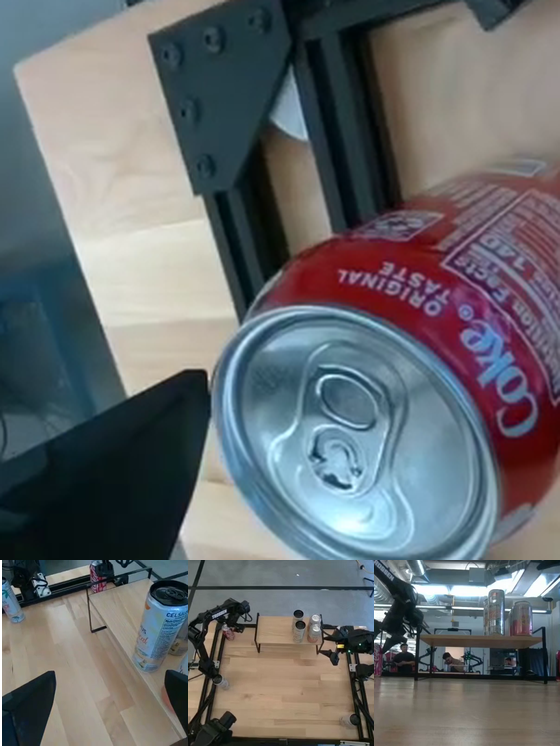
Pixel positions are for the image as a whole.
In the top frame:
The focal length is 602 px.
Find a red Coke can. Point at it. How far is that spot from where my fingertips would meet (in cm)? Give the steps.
Where the fingertips would meet: at (402, 395), depth ≈ 11.0 cm
Red Coke can: at (425, 421), depth ≈ 9.0 cm
Ahead = object depth - fingertip depth = 9.0 - 11.0 = -2.0 cm
Right of the fingertips ≈ 0.2 cm
Down from the fingertips ≈ 0.1 cm
Straight-line distance = √(ahead² + right² + down²) = √((-2.0)² + 0.2² + 0.1²) = 2.0 cm
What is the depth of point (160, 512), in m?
0.086
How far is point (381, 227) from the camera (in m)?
0.113
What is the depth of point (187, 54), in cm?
21.1
